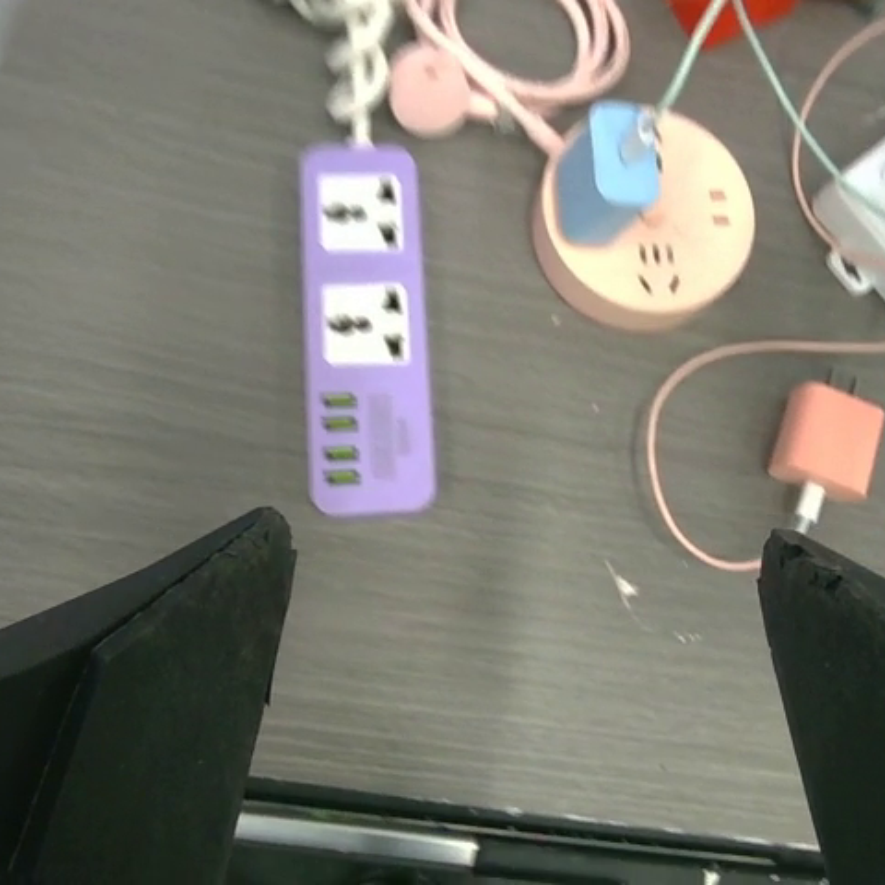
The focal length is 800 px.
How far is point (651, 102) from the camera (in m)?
0.405
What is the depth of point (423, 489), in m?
0.321
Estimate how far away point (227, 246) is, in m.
0.356
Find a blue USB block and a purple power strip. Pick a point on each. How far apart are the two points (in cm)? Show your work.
Blue USB block: at (605, 174), depth ≈ 30.8 cm
Purple power strip: at (367, 342), depth ≈ 32.8 cm
Difference across the image ≈ 11.5 cm
Depth difference = 32.8 - 30.8 = 2.0 cm
Total distance = √(difference across the image² + depth difference²) = √(11.5² + 2.0²) = 11.7 cm
